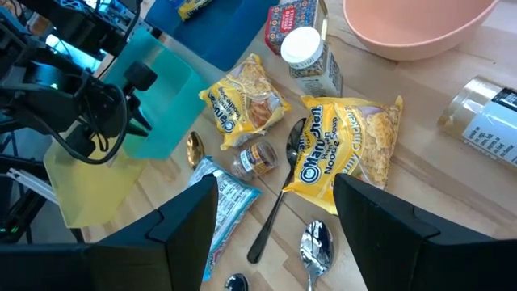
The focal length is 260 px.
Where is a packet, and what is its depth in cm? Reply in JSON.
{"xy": [350, 129], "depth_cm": 27.6}
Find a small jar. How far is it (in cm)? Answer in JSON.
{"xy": [308, 55], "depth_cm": 27.1}
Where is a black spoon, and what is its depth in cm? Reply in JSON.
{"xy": [255, 251], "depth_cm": 35.0}
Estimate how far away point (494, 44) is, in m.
0.28
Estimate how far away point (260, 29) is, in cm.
46.9
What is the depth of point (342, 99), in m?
0.30
